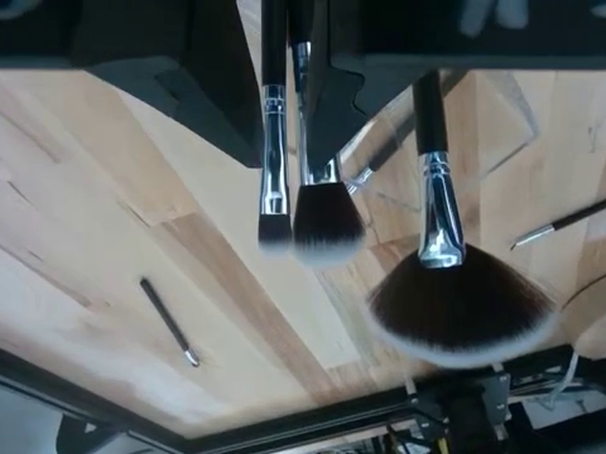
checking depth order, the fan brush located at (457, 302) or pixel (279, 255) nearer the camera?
The fan brush located at (457, 302).

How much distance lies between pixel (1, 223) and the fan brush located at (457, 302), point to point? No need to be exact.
Around 261 millimeters.

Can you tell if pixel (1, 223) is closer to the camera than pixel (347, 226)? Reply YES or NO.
NO.

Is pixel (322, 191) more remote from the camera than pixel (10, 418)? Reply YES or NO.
NO.

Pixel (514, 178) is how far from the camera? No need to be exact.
Around 268 millimeters.

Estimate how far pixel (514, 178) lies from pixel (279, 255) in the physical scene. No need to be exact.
Around 171 millimeters.

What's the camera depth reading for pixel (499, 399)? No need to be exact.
Around 494 millimeters.

